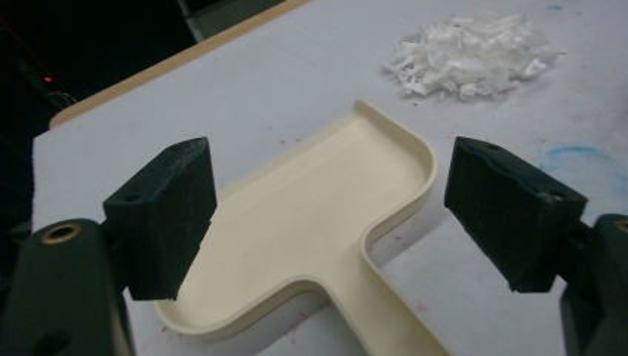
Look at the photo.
Between the surface at column 24, row 165 and the surface at column 98, row 129, which is nearer the lens? Answer: the surface at column 98, row 129
What's the extra depth of the dustpan at pixel column 311, row 223 beyond the surface at column 474, row 162? Answer: 10.3 cm
Between the dustpan at pixel column 311, row 223 and the surface at column 437, row 54, how far is it? Answer: 20.1 cm
Estimate the true distance between the surface at column 24, row 165 and the surface at column 613, row 36. Answer: 147.8 cm
Along the camera's optical axis, how much farther is the surface at column 18, row 114 than the surface at column 437, row 54? Answer: 81.2 cm
Along the viewing direction, how far away is the surface at column 613, row 36? Answer: 25.1 cm
Range to the surface at column 85, row 25? Answer: 145.9 cm
